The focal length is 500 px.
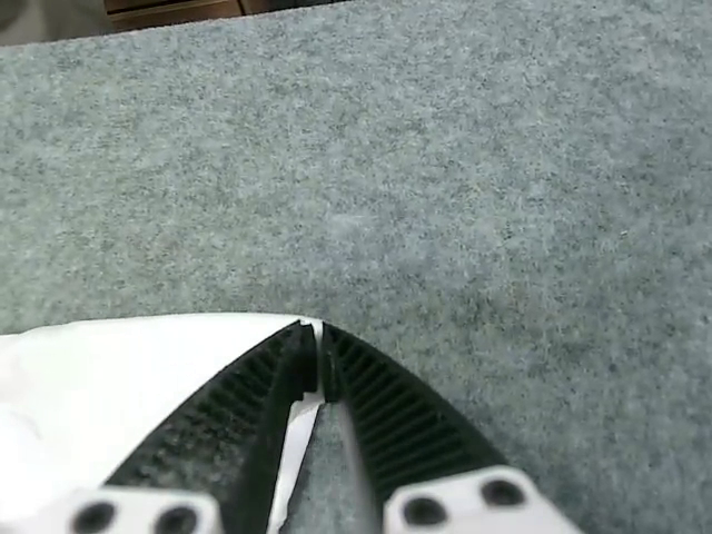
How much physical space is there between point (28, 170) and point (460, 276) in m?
0.16

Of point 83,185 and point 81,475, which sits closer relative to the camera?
point 81,475

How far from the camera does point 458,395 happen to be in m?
0.15

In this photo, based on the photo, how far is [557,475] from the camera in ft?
0.47

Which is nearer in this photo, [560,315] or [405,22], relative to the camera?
[560,315]

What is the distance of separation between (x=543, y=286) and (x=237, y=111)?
0.12 metres

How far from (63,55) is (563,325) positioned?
213mm

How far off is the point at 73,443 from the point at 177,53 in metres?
0.14

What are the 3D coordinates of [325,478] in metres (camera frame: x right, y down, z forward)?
(-0.007, 0.066, 0.152)

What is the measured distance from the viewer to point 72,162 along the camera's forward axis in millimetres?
189

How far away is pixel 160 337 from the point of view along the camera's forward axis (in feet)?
0.49

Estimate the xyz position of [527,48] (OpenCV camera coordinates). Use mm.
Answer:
(65, -77, 185)

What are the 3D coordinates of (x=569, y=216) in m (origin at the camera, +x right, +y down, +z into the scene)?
(0.071, -0.014, 0.165)

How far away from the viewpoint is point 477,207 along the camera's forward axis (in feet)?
0.56

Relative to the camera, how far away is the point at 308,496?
15.1cm

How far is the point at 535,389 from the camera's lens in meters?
0.15

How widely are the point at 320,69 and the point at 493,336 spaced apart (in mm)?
116

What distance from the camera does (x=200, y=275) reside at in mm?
172

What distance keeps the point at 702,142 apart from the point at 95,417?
0.680ft

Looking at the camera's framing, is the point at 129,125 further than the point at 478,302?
Yes

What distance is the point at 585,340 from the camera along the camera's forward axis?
15.3 centimetres
